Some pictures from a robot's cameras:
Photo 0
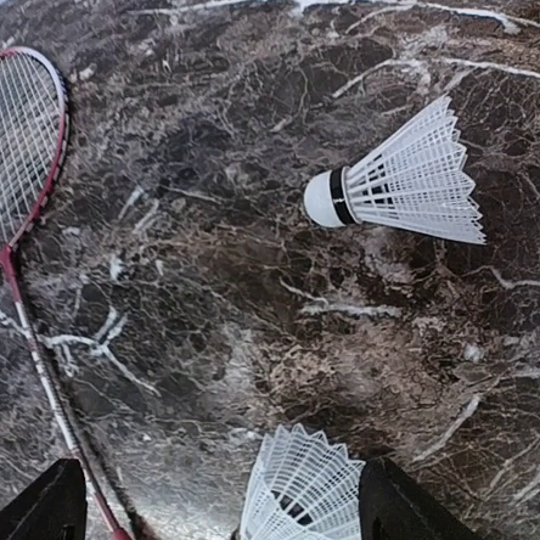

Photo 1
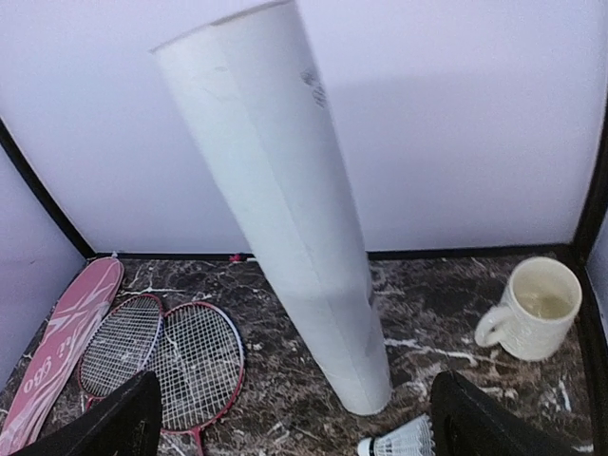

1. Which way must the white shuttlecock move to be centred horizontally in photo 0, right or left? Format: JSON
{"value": "left"}
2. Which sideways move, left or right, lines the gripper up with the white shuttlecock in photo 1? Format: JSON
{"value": "right"}
